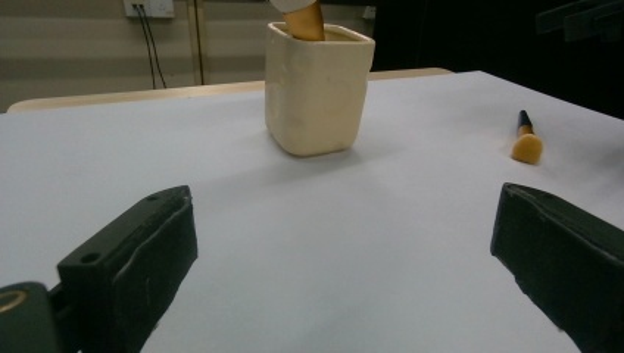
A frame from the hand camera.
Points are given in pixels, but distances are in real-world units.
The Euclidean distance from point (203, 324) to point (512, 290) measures 0.19 m.
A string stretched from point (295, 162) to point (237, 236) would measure 0.11 m.
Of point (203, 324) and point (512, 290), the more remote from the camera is point (512, 290).
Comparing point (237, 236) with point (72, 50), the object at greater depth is point (72, 50).
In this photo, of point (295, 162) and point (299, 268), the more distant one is point (295, 162).
